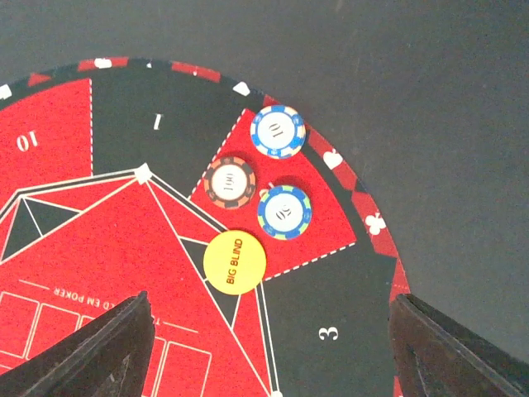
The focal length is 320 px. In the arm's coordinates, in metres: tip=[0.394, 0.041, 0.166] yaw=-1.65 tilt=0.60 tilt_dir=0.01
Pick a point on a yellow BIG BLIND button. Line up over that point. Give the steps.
Yellow BIG BLIND button: at (235, 262)
Where the gripper would land: (280, 271)
Gap right in the picture ≈ -0.034 m
Gap up in the picture ≈ 0.006 m
Picture right, in the arm's axes = (cos(yaw), sin(yaw)) = (cos(-1.65), sin(-1.65)) = (-0.079, -0.997)
Picture up, in the arm's axes = (-sin(yaw), cos(yaw)) = (0.997, -0.079)
Move = gap right * picture right + gap up * picture up = -0.034 * (-0.079, -0.997) + 0.006 * (0.997, -0.079) = (0.009, 0.033) m
Target = tip + move = (0.394, 0.041) + (0.009, 0.033) = (0.403, 0.074) m
Distance to move = sqrt(0.009^2 + 0.033^2) = 0.034 m
Lined up before the move (within 0.02 m)? 0.034 >= 0.02, so no
